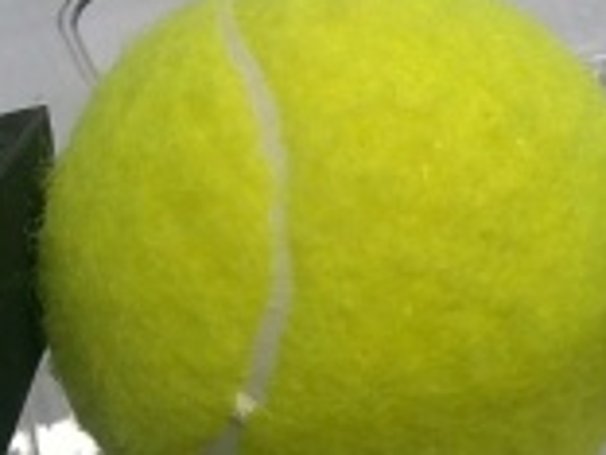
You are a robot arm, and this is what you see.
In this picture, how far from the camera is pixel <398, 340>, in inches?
3.1 inches.
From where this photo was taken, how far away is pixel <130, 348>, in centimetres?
8.5 centimetres.
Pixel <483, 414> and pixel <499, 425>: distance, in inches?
0.1 inches.
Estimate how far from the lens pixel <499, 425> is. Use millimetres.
81 millimetres.
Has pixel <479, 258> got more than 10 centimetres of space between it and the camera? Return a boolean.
False
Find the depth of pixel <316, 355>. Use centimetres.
7.8 centimetres.
